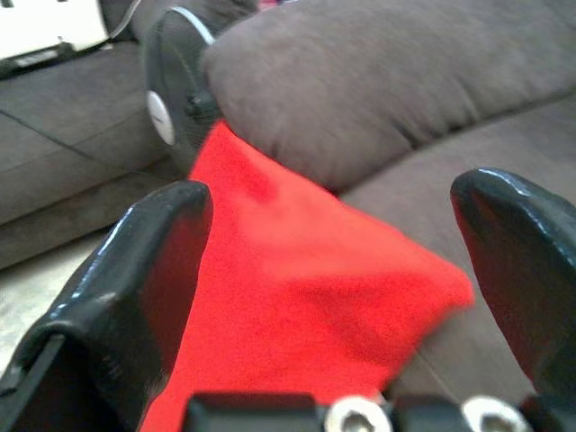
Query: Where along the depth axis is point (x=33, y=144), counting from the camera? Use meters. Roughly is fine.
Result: Maybe 0.77 m.
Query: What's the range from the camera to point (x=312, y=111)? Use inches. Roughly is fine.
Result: That's 14 in.
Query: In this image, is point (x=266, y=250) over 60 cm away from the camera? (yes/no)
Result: no
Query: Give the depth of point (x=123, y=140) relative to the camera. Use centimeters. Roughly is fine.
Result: Roughly 83 cm from the viewpoint.
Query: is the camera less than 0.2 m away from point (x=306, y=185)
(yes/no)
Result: no
